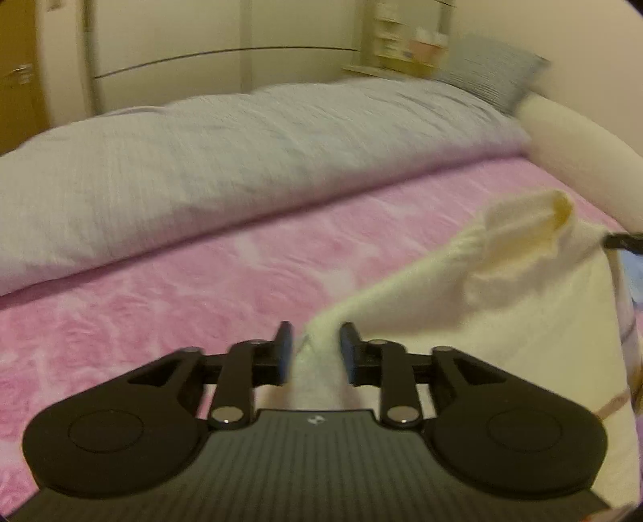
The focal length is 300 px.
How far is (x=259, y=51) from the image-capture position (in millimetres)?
1269

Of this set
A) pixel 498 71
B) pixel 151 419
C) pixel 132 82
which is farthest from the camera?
pixel 132 82

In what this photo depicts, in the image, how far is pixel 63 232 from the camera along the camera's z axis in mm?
324

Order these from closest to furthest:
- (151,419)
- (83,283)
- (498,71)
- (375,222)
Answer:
(151,419) < (83,283) < (375,222) < (498,71)

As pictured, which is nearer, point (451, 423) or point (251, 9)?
point (451, 423)

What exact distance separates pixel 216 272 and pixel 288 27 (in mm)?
1482

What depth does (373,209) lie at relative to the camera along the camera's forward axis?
54.4 cm

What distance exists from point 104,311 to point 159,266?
0.111 metres

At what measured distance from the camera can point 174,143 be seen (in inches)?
17.89

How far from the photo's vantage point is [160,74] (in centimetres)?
111.1

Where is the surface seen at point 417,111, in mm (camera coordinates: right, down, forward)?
(258, -377, 682)

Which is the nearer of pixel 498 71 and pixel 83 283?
pixel 83 283

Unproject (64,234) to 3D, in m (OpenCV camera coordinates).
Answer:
(-0.375, -0.034, 0.324)

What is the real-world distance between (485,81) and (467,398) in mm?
1132

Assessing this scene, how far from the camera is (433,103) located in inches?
28.64

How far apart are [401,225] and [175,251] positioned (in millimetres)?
380

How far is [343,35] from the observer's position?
139.1 centimetres

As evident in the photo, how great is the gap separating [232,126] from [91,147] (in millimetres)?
289

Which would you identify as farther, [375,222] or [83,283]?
[375,222]

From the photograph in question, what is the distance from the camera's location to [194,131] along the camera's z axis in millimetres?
487

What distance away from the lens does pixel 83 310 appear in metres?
0.329

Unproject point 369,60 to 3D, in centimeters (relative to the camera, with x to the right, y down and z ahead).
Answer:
(30.1, -114.8, 146.5)

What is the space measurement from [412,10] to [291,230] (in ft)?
4.910
